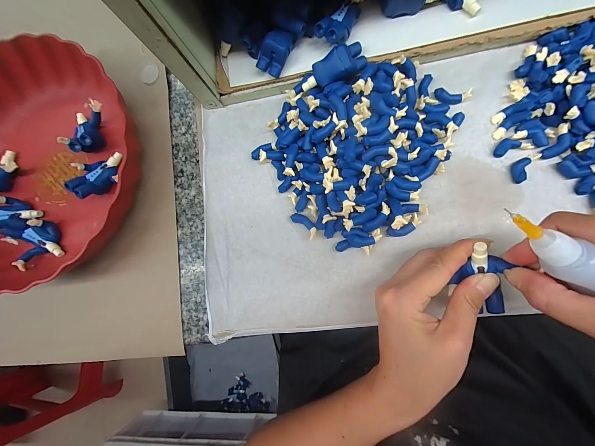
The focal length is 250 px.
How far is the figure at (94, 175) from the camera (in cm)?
25.6
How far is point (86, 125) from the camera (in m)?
0.248
